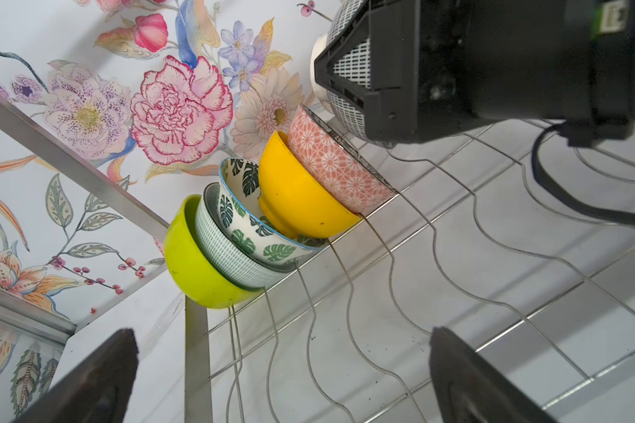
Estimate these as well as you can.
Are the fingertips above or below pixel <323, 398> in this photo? above
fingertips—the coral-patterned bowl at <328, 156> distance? 15.6 centimeters
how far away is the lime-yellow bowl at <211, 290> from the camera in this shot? 25.6 centimeters
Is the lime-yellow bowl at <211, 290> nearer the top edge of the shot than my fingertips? yes
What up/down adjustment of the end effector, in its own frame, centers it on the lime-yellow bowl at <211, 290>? down by 10.8 centimeters
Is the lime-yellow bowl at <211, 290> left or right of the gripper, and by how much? left by 5.8 centimeters
